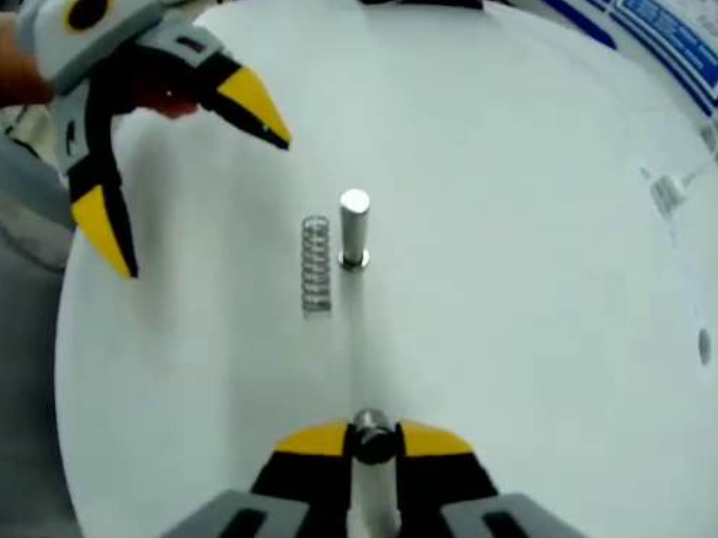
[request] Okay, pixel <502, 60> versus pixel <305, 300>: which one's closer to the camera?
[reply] Pixel <305, 300>
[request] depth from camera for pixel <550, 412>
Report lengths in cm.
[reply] 14.0 centimeters
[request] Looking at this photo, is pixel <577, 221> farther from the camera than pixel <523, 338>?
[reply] Yes
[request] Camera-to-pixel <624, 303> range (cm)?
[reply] 16.7 centimeters
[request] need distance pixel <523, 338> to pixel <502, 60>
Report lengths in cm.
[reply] 33.3 centimeters
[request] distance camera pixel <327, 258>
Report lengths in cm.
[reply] 17.2 centimeters
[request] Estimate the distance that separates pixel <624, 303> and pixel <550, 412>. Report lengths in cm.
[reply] 11.0 centimeters
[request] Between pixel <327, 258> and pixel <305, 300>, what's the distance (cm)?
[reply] 2.7 centimeters
